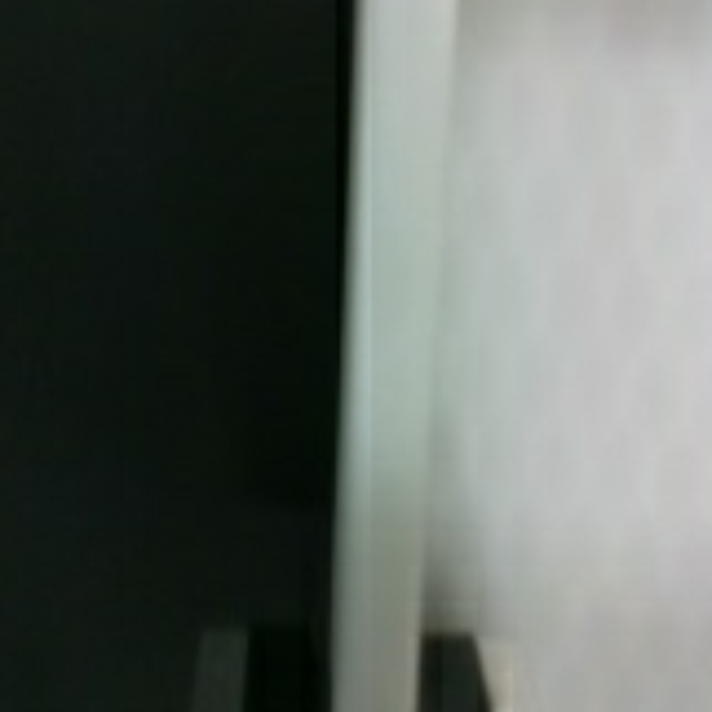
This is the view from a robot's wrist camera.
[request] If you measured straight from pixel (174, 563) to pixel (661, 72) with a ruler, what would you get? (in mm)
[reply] 68 mm
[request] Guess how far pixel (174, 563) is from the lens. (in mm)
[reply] 92 mm
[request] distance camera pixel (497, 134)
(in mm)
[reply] 71 mm
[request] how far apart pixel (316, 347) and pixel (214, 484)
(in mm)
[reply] 17 mm
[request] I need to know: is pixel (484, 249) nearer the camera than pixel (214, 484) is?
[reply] yes
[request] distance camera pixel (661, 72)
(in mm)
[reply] 79 mm
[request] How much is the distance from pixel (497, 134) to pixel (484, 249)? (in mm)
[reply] 7 mm
